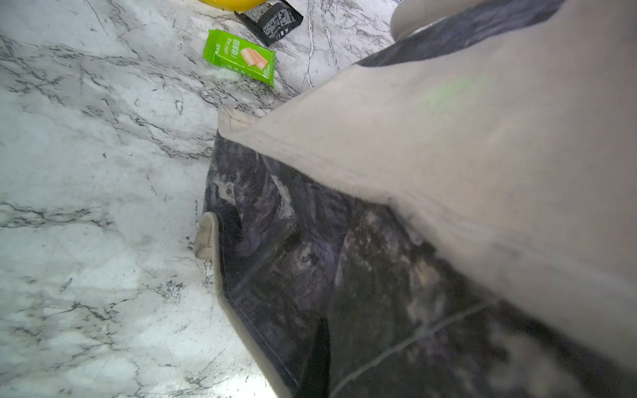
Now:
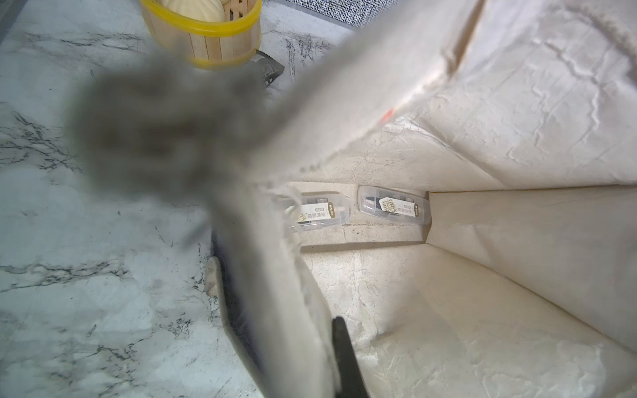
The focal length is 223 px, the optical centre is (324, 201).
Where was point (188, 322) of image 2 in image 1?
[180, 286]
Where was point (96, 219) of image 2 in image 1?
[76, 159]
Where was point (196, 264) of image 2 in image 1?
[192, 223]
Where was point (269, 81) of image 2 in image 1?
[284, 31]
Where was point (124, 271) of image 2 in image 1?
[108, 221]
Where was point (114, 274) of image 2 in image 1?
[96, 224]
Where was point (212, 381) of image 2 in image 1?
[204, 351]
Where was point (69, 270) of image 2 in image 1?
[41, 213]
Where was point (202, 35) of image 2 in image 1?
out of view
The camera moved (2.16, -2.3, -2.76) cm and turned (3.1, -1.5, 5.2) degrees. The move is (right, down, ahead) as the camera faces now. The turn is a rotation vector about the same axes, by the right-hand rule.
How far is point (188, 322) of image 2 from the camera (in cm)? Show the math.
Same point in image 1: (180, 286)
Lens distortion: small, but non-square pixels can throw off triangulation
Estimated depth ≈ 23.7 cm
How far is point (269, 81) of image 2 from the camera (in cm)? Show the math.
Same point in image 1: (284, 31)
Lens distortion: small, but non-square pixels can throw off triangulation
Estimated depth ≈ 35.3 cm
